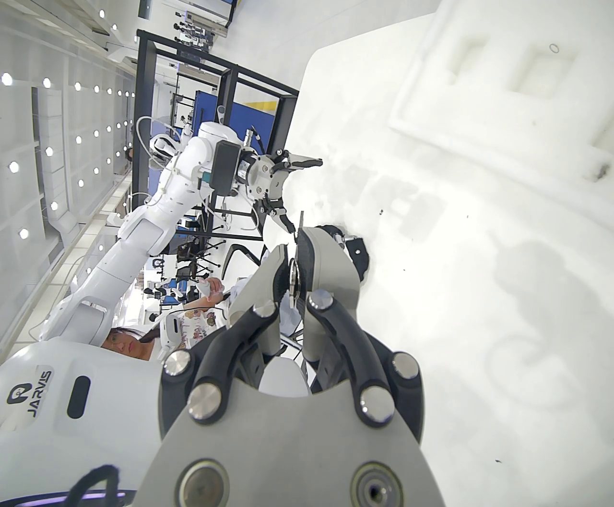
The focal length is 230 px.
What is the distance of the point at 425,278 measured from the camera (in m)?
0.320

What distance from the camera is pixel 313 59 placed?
61.1 centimetres

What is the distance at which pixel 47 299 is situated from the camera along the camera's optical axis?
12.785ft

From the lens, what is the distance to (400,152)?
1.206 ft

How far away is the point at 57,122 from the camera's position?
3.732 metres

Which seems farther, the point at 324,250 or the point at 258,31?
the point at 258,31

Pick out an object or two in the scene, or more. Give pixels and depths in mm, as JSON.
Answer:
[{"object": "key", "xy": [292, 280], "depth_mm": 114}]

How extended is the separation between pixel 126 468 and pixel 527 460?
498mm

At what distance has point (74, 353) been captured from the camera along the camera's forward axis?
0.365 m

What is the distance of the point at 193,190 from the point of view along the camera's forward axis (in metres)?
0.479

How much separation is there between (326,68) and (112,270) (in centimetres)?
70.3

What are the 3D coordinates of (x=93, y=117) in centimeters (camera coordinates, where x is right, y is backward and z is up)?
(-431.4, -453.2, 273.0)

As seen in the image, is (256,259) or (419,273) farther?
(256,259)

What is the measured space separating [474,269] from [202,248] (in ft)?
15.659

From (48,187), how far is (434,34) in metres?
6.005

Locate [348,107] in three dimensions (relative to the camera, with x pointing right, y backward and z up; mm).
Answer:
(106, -484, 300)

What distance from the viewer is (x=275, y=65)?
241.2 centimetres

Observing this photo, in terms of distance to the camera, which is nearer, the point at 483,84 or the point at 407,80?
the point at 483,84
